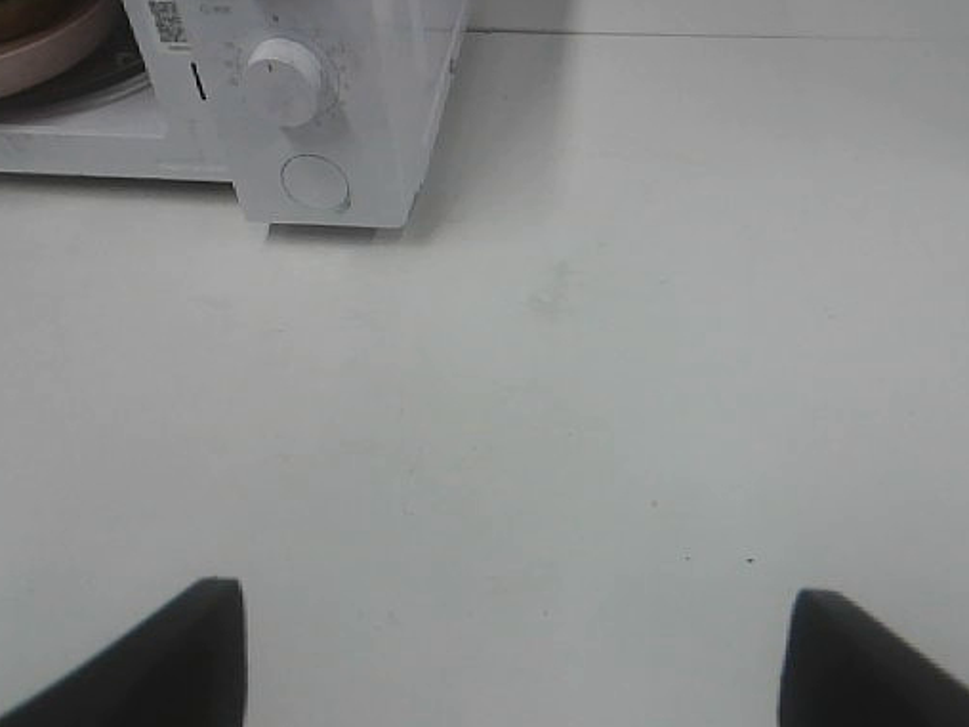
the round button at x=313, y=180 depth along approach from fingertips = 16.4 inches.
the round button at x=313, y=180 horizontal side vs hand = Left.
